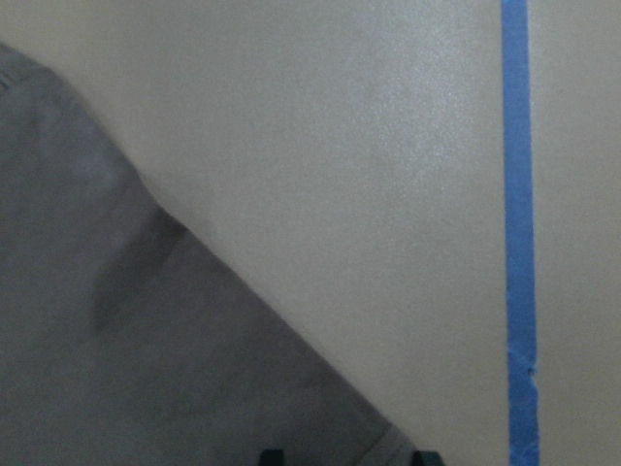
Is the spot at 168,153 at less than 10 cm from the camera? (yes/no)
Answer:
no
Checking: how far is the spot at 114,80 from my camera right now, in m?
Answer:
about 0.179 m
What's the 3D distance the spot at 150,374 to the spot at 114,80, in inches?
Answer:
about 4.5 in
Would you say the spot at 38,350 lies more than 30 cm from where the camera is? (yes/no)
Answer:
no
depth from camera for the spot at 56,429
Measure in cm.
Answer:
about 15.8 cm
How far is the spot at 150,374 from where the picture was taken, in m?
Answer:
about 0.159 m
